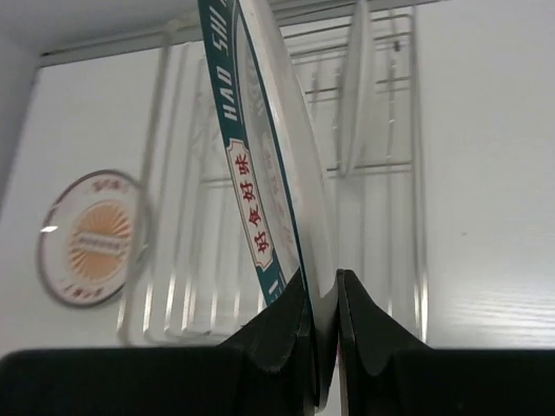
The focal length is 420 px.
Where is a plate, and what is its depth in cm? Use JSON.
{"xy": [358, 86], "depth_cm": 52.1}
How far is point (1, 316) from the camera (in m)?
0.621
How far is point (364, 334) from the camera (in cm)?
8.7
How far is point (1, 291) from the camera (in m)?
0.635
